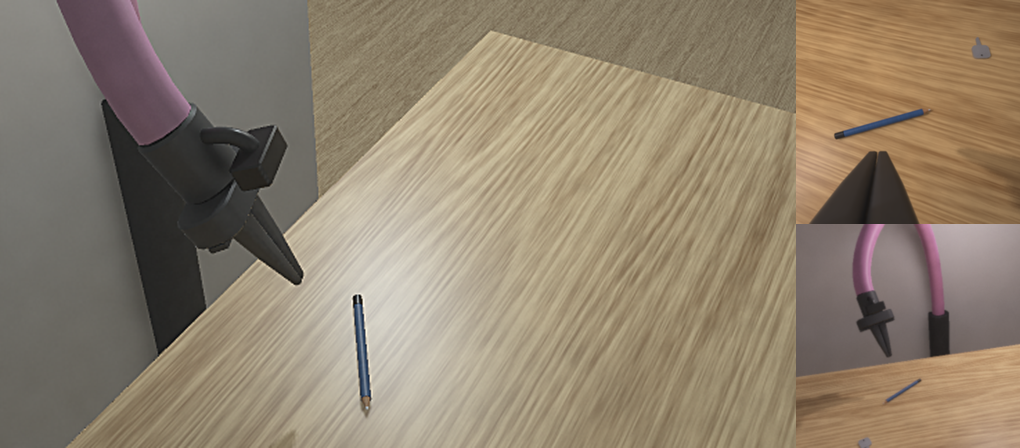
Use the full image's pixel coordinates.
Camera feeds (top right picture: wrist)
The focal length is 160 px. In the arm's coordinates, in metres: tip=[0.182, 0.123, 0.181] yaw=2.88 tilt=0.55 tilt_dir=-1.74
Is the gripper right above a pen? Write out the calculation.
Pen: at (880, 124)
Spot straight below the gripper: (886, 161)
Gap right in the picture ≈ -0.009 m
Gap up in the picture ≈ 0.052 m
Picture right, in the arm's axes = (cos(yaw), sin(yaw)) = (cos(2.88), sin(2.88)) = (-0.966, 0.259)
Picture up, in the arm's axes = (-sin(yaw), cos(yaw)) = (-0.259, -0.966)
Move = gap right × picture right + gap up × picture up = -0.009 × (-0.966, 0.259) + 0.052 × (-0.259, -0.966) = (-0.005, -0.053) m
New position = tip + move = (0.182, 0.123) + (-0.005, -0.053) = (0.177, 0.070) m
Length of the move = √((-0.005)² + (-0.053)²) = 0.053 m
Lined up (within 0.02 m)? 0.053 ≥ 0.02, so no
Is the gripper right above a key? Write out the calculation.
Key: at (980, 51)
Spot straight below the gripper: (886, 161)
Gap right in the picture ≈ 0.163 m
Gap up in the picture ≈ 0.178 m
Picture right, in the arm's axes = (cos(yaw), sin(yaw)) = (cos(2.88), sin(2.88)) = (-0.966, 0.259)
Picture up, in the arm's axes = (-sin(yaw), cos(yaw)) = (-0.259, -0.966)
Move = gap right × picture right + gap up × picture up = 0.163 × (-0.966, 0.259) + 0.178 × (-0.259, -0.966) = (-0.204, -0.130) m
New position = tip + move = (0.182, 0.123) + (-0.204, -0.130) = (-0.022, -0.007) m
Length of the move = √((-0.204)² + (-0.130)²) = 0.242 m
Lined up (within 0.02 m)? 0.242 ≥ 0.02, so no
